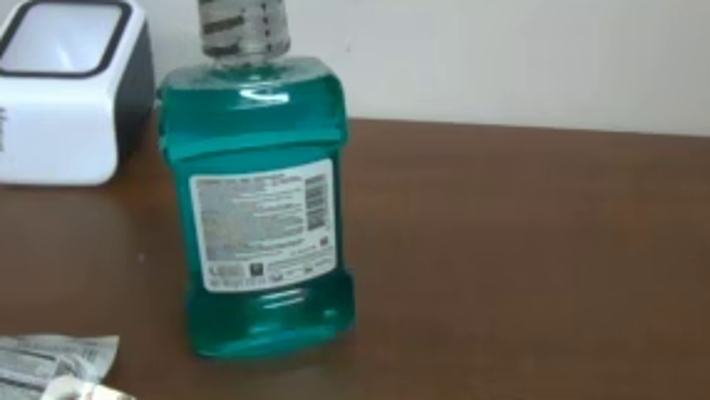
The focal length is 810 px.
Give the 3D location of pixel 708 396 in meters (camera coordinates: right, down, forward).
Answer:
(0.162, 0.090, 0.346)

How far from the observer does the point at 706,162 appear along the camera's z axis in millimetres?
564

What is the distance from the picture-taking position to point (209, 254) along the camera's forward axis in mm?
357

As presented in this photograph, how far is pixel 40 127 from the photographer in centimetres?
52.4

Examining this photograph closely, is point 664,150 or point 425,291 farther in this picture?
point 664,150

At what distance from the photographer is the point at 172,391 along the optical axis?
0.368 metres

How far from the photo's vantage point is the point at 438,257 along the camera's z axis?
458 mm

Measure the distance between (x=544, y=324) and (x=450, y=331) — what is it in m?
0.049

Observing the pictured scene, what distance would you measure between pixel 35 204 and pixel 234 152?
0.782ft

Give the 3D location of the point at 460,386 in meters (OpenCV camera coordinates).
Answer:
(0.048, 0.084, 0.361)

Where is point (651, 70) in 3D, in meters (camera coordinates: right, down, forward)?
(0.228, -0.100, 0.594)

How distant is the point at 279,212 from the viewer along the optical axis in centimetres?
35.1

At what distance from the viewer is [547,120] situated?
625mm

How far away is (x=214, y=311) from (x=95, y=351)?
5.3 centimetres

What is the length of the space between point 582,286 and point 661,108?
245 mm

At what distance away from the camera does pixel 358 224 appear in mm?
493

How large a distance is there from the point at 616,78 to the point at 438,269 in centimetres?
25.5

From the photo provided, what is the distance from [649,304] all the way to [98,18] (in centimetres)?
40.2

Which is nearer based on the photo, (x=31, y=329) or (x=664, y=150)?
(x=31, y=329)

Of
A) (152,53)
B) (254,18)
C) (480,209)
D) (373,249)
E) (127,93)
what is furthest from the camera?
(152,53)

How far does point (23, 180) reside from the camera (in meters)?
0.541

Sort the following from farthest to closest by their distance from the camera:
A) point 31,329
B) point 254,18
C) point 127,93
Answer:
point 127,93, point 31,329, point 254,18

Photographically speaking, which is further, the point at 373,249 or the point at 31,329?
the point at 373,249
